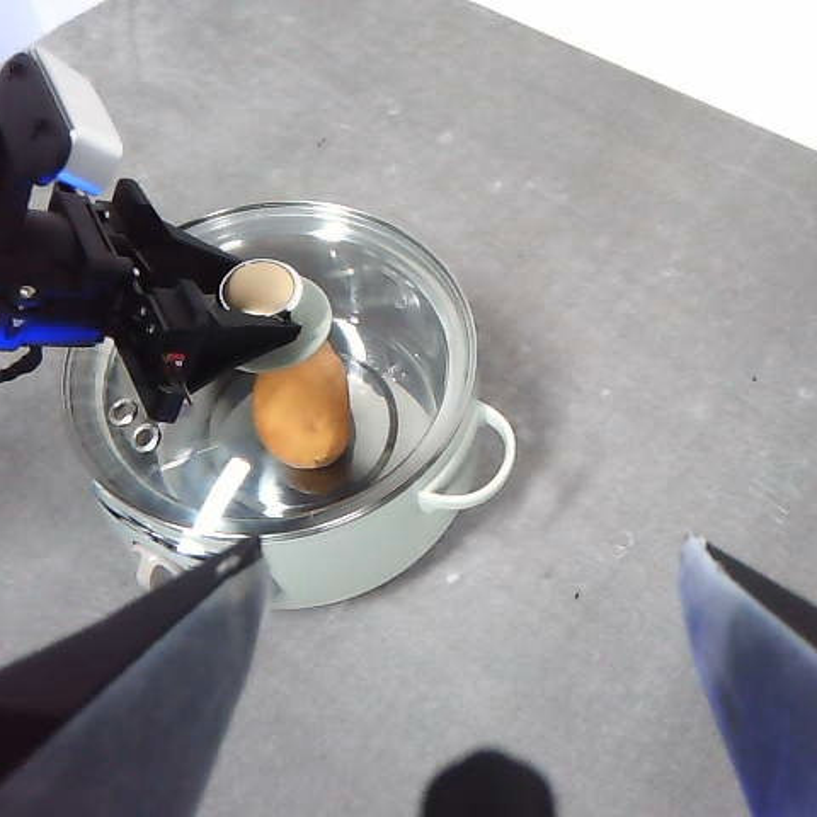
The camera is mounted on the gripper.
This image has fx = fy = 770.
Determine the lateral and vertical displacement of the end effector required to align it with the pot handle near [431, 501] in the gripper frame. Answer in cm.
2.5 centimeters to the left and 13.4 centimeters down
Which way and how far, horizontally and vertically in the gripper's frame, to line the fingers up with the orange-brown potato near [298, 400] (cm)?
10.9 centimeters to the left and 9.6 centimeters down
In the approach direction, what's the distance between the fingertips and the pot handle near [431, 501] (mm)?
Approximately 268 millimeters
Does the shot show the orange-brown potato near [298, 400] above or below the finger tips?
Above
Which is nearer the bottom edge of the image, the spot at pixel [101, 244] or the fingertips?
The fingertips
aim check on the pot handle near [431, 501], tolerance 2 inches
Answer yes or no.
No
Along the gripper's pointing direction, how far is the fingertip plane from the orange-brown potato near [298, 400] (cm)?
Approximately 32.9 centimeters
